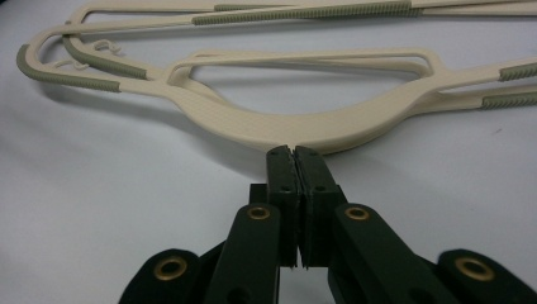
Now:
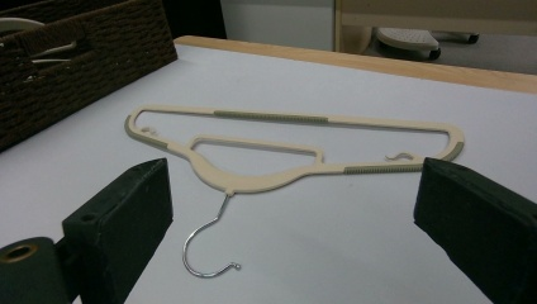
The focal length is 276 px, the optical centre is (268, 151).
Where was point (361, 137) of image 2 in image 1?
[490, 37]
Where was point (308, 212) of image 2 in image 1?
[436, 190]
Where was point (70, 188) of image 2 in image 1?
out of view
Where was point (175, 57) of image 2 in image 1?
out of view
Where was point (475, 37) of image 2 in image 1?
out of view
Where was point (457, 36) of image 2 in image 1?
out of view
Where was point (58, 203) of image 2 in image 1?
out of view
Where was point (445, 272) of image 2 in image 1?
out of view
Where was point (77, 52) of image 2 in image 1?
out of view
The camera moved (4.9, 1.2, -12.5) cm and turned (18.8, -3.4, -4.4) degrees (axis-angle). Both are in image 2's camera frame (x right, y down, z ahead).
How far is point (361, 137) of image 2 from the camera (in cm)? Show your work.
In image 1: (490, 37)
Lens distortion: small
With the camera's turn undone = (490, 37) rotated by (-18.8, 3.4, 4.4) degrees = (506, 147)
Parallax in x = 506 - 361 = 145 px
Pixels from centre = 506 - 268 = 238 px
Depth = (focal length · move right - pixels from centre · move ahead) / parallax = (276 · 4.9 - 238 · (-12.5)) / 145 = (1352.4 - (-2975)) / 145 = 4327.4 / 145 = 29.8 cm
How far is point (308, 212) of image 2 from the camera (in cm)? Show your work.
In image 1: (436, 190)
Lens distortion: small
With the camera's turn undone = (436, 190) rotated by (-18.8, 3.4, 4.4) degrees = (474, 311)
Parallax in x = 474 - 308 = 166 px
Pixels from centre = 474 - 268 = 206 px
Depth = (focal length · move right - pixels from centre · move ahead) / parallax = (276 · 4.9 - 206 · (-12.5)) / 166 = (1352.4 - (-2575)) / 166 = 3927.4 / 166 = 23.7 cm
